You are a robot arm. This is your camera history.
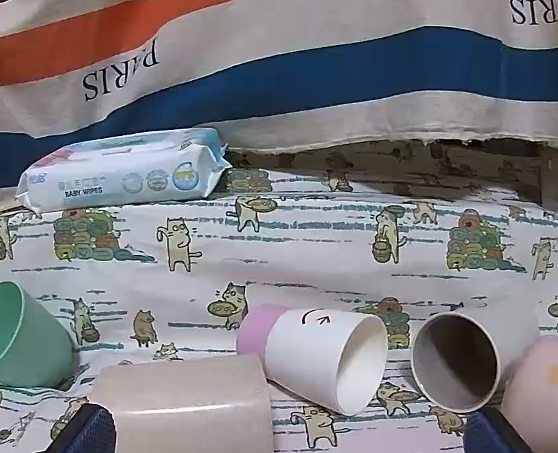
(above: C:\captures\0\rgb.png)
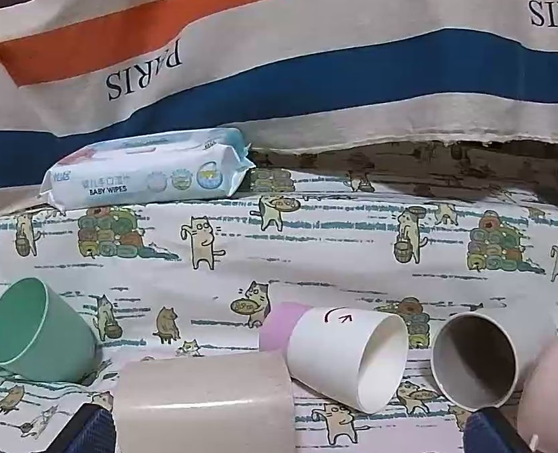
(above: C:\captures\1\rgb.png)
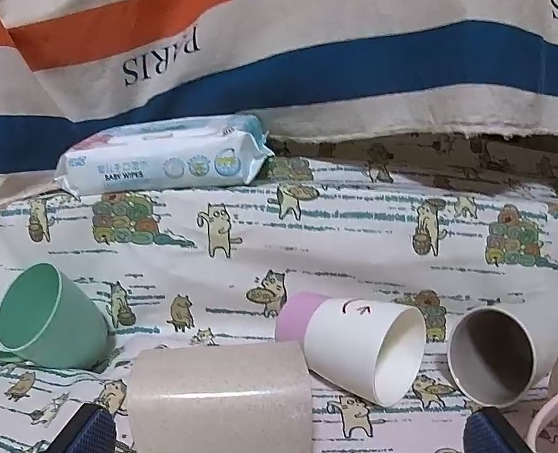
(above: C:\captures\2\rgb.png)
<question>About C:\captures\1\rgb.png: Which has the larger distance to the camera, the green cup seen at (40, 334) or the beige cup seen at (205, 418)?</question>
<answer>the green cup</answer>
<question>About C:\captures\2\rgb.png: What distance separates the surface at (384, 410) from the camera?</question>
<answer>28.3 centimetres</answer>
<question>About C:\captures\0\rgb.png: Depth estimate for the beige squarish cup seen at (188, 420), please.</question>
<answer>20.0 centimetres</answer>
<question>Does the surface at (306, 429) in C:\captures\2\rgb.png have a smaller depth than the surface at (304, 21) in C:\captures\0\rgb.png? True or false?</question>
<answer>true</answer>
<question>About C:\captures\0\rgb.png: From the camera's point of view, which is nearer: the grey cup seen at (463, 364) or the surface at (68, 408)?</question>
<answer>the surface at (68, 408)</answer>
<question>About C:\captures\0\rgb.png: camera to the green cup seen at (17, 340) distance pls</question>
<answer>28.7 centimetres</answer>
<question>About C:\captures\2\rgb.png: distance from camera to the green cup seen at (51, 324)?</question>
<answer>30.3 centimetres</answer>
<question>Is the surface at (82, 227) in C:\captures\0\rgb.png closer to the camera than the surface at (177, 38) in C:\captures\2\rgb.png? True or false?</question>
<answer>true</answer>
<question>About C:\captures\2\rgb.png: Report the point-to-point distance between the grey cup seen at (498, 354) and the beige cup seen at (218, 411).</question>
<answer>25.8 centimetres</answer>
